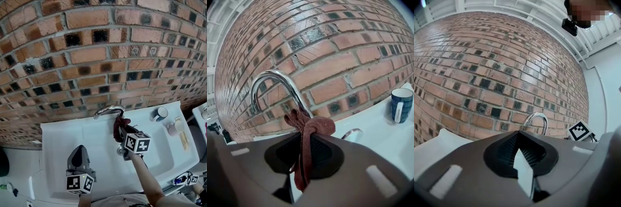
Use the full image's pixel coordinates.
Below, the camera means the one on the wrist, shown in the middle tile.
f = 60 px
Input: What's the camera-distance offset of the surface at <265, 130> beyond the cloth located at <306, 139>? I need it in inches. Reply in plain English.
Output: Taking the cloth located at <306, 139> as the reference, the surface at <265, 130> is farther away by 7.5 inches.
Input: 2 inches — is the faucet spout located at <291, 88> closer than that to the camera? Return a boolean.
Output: False
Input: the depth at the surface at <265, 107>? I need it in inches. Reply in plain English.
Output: The image puts the surface at <265, 107> at a depth of 9.3 inches.
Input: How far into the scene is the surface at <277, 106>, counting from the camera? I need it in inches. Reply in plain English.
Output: The surface at <277, 106> lies at roughly 8.8 inches from the camera.
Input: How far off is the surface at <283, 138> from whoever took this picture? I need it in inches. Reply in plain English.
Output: The estimated depth of the surface at <283, 138> from the camera is 2.9 inches.
